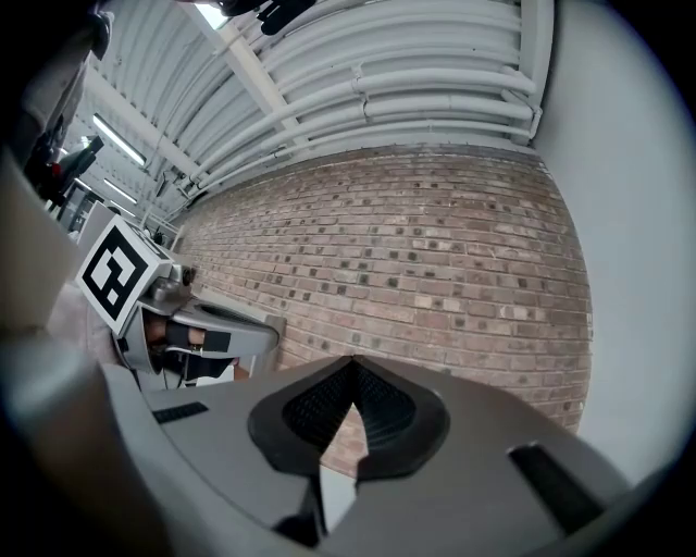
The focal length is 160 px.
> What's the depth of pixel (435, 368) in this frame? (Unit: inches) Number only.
18.6
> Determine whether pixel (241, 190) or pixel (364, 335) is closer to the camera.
pixel (364, 335)
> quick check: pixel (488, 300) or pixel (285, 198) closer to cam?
pixel (488, 300)
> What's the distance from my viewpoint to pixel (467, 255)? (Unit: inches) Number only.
22.0
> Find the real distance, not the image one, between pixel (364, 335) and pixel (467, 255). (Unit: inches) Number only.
19.5
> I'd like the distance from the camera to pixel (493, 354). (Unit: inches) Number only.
16.6
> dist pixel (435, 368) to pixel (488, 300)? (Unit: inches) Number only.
11.8
